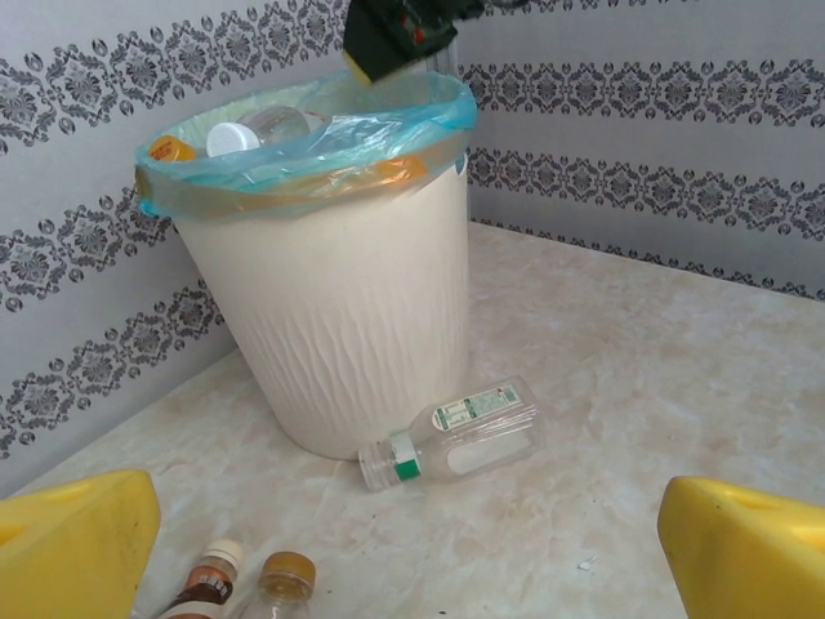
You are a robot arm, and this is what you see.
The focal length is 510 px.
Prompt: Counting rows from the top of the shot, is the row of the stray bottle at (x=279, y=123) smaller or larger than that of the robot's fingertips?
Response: smaller

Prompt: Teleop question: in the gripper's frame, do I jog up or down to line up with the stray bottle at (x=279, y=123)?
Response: up

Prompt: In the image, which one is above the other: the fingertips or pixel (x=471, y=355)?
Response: pixel (x=471, y=355)

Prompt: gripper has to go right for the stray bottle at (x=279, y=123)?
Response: no

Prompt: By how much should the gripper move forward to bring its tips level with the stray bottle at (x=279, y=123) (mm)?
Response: 345

